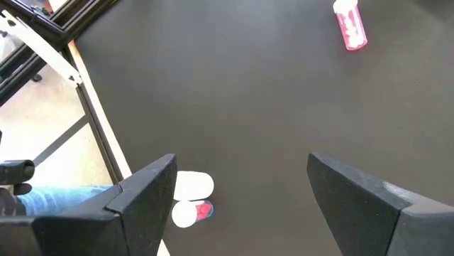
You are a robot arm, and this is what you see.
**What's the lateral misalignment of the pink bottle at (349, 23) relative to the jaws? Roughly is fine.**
The left-right offset of the pink bottle at (349, 23) with respect to the end effector is 14 centimeters to the right.

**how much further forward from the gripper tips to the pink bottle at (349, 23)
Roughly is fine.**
Only counting the approach direction, the pink bottle at (349, 23) is forward of the fingertip plane by 21 centimeters.

